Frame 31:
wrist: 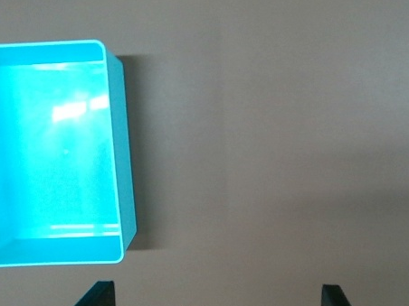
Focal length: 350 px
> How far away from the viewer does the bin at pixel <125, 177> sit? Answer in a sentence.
The bin at pixel <125, 177> is at a depth of 58 cm.
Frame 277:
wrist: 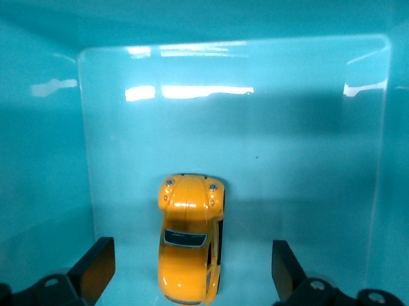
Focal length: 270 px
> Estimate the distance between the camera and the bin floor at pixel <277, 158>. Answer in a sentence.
The z-distance from the camera to the bin floor at pixel <277, 158> is 20 cm.
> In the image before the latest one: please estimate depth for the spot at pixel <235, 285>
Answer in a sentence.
Measured from the camera, the spot at pixel <235, 285> is 62 cm away.
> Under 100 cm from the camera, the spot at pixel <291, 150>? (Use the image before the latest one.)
Yep
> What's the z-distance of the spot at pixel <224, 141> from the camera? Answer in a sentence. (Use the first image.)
The spot at pixel <224, 141> lies at roughly 60 cm from the camera.
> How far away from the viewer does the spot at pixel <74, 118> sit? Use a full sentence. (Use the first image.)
The distance from the camera to the spot at pixel <74, 118> comes out to 62 cm.
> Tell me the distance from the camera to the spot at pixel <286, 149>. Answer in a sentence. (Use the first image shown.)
The distance from the camera to the spot at pixel <286, 149> is 59 cm.
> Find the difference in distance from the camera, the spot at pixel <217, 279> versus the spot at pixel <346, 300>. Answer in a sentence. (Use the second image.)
The spot at pixel <217, 279> is more remote from the camera than the spot at pixel <346, 300> by 10 cm.
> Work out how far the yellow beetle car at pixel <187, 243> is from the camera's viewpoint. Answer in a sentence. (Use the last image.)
From where the picture was taken, the yellow beetle car at pixel <187, 243> is about 18 cm away.
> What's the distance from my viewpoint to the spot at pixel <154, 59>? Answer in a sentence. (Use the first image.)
From the lens, the spot at pixel <154, 59> is about 59 cm away.
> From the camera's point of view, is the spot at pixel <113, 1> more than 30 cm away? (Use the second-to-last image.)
Yep
